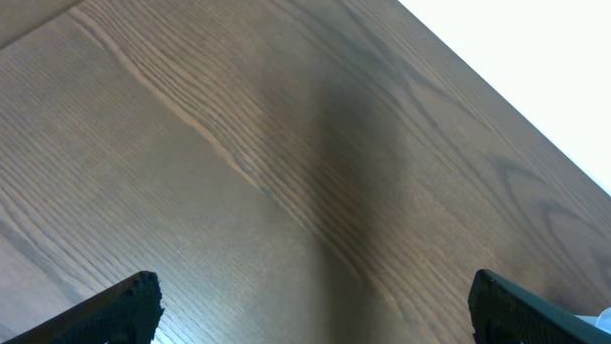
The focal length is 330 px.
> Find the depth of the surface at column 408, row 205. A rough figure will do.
around 16 in
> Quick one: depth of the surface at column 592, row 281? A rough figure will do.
around 17 in
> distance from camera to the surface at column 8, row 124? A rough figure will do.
around 13 in
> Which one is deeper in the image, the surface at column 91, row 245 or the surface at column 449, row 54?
the surface at column 449, row 54
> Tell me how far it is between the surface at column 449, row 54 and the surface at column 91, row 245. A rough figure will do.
around 20 in
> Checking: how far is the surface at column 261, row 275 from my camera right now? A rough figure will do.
around 14 in
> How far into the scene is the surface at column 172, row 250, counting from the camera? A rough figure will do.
around 13 in
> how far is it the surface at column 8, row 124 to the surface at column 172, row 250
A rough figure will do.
around 8 in
